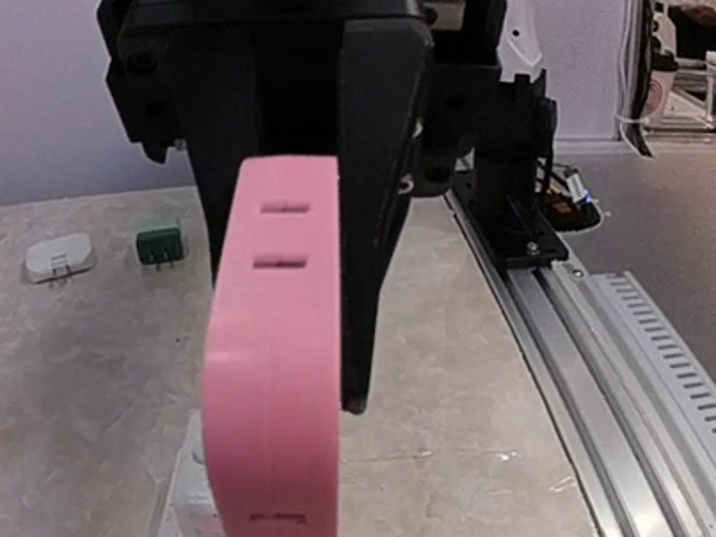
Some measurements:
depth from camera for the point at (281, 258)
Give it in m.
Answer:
The point at (281, 258) sits about 0.080 m away.
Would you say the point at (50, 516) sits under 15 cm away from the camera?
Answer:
No.
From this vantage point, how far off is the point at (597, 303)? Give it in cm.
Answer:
Its depth is about 47.8 cm.
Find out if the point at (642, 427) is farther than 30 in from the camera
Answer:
No.
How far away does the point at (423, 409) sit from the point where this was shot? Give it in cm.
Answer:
It's 38.5 cm away.
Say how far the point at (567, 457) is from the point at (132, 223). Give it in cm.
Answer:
~48.3 cm
